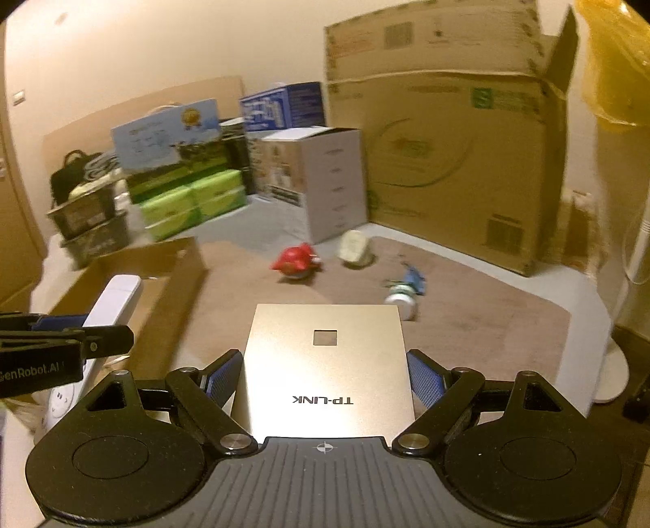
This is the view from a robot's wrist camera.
Input: whats closer to the camera pixel (295,35) or pixel (524,113)
Options: pixel (295,35) | pixel (524,113)
Output: pixel (524,113)
Input: Could you work out the distance between pixel (295,35) and pixel (384,451)?
Options: 172.0 cm | 460.8 cm | 281.5 cm
Output: 172.0 cm
Input: Answer this for the image: pixel (391,411) closer to the camera than pixel (384,451)?
Options: Yes | No
Output: No
Input: How far is pixel (524,113) located from pixel (389,194)?
Options: 6.6 cm | 13.5 cm | 27.4 cm | 55.8 cm
Output: 27.4 cm
